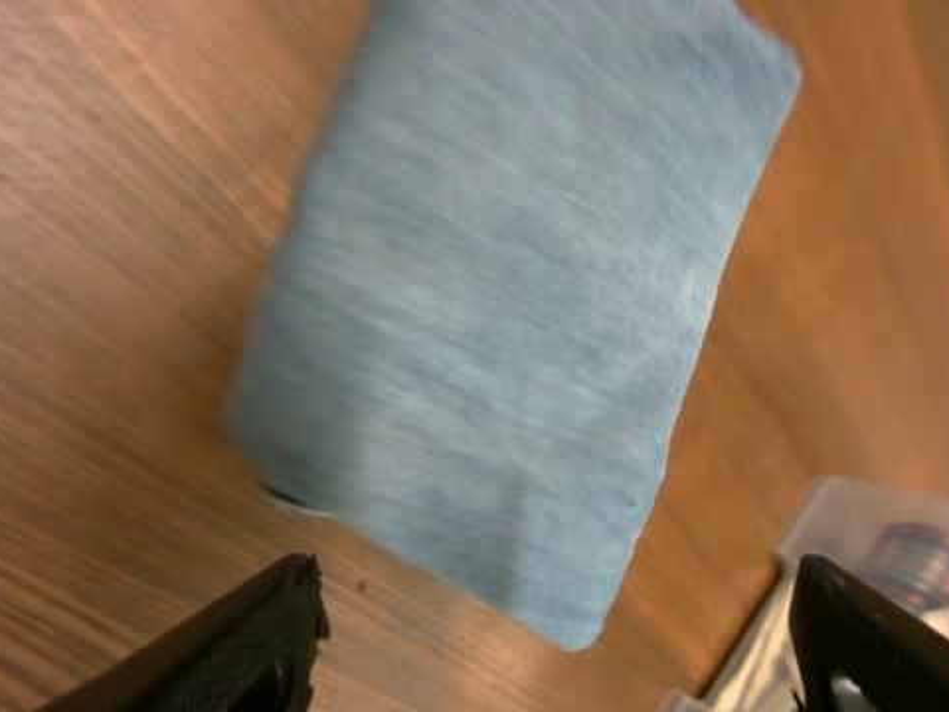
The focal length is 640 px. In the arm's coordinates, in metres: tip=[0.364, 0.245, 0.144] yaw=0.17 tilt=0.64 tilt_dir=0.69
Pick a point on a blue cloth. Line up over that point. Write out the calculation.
Blue cloth: pixel (540, 157)
Spot straight below the gripper: (345, 418)
Gap right in the picture ≈ 0.063 m
Gap up in the picture ≈ 0.081 m
Picture right, in the arm's axes = (cos(yaw), sin(yaw)) = (cos(0.17), sin(0.17)) = (0.986, 0.169)
Picture up, in the arm's axes = (-sin(yaw), cos(yaw)) = (-0.169, 0.986)
Move = gap right × picture right + gap up × picture up = 0.063 × (0.986, 0.169) + 0.081 × (-0.169, 0.986) = (0.048, 0.091) m
Target = tip + move = (0.364, 0.245) + (0.048, 0.091) = (0.412, 0.336) m
Length of the move = √(0.048² + 0.091²) = 0.103 m
Lined up already (within 0.02 m)? 0.103 ≥ 0.02, so no
